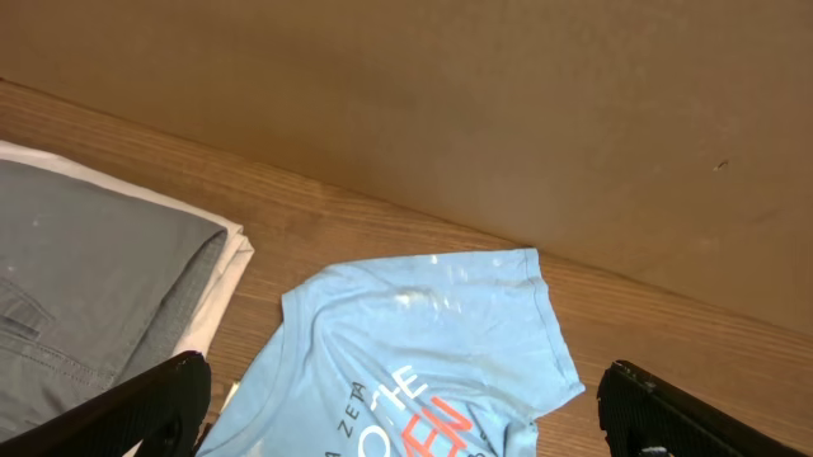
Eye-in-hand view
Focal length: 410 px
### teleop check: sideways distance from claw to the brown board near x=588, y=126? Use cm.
15.1 right

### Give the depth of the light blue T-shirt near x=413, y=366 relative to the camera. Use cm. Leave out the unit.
44.2

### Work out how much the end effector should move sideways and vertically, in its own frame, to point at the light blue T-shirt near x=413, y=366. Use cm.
0.5 right; 25.4 down

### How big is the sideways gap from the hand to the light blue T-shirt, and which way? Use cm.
0.5 right

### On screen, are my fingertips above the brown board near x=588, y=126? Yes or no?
no

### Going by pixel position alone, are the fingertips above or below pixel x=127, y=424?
above

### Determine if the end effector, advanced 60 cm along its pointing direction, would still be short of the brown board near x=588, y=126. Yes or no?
no

